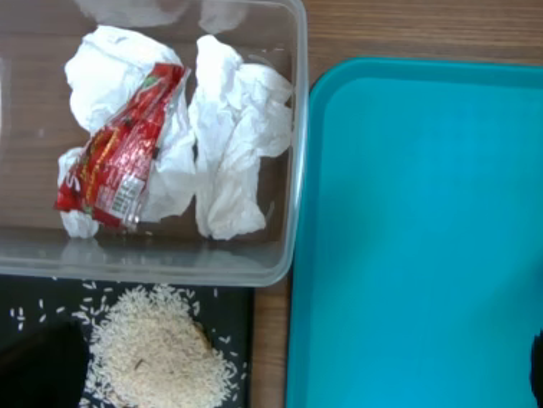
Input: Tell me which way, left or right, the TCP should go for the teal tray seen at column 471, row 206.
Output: right
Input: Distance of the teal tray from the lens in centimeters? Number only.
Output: 37.8
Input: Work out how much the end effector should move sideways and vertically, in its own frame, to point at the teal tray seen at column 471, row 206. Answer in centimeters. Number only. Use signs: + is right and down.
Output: [13.0, 11.4]
